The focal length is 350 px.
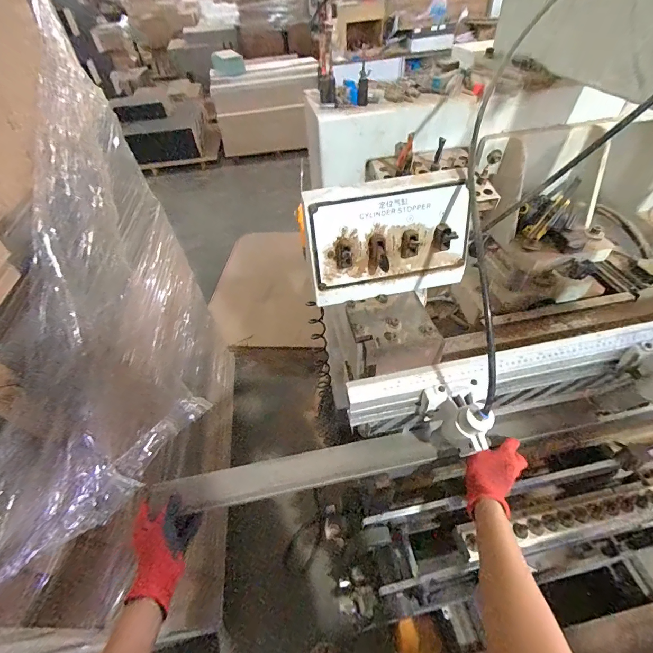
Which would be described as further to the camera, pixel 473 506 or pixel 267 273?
pixel 267 273

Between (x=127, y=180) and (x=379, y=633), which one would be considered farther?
(x=379, y=633)

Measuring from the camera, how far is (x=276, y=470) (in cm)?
66.0

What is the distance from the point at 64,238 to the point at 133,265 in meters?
0.29

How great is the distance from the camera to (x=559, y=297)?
0.83 metres

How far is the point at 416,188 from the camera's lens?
0.45m

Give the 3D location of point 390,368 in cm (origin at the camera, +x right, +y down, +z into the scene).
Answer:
(9.4, 6.2, 51.2)

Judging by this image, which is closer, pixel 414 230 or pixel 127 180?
pixel 414 230

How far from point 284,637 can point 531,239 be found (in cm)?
145.7

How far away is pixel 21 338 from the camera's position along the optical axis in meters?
0.50

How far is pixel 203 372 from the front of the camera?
1.43 meters

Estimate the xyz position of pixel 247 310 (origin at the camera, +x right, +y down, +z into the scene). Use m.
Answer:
(-0.460, -0.091, 2.045)

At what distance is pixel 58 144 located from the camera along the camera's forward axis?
24.71 inches

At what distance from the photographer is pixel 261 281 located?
2.09 metres

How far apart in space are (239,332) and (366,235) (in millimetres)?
1632

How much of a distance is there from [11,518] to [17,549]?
0.146 ft

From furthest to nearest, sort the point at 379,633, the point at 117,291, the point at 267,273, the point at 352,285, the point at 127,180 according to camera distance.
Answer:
the point at 267,273
the point at 379,633
the point at 127,180
the point at 117,291
the point at 352,285

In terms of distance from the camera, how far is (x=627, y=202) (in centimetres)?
95.1

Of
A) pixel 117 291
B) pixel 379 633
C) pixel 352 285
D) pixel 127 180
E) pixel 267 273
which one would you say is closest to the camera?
pixel 352 285

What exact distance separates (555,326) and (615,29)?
52.3 cm

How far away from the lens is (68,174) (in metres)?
0.63

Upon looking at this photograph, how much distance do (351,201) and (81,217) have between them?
545 mm

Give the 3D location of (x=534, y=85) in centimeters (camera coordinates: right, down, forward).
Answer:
(40.9, -47.5, 68.7)
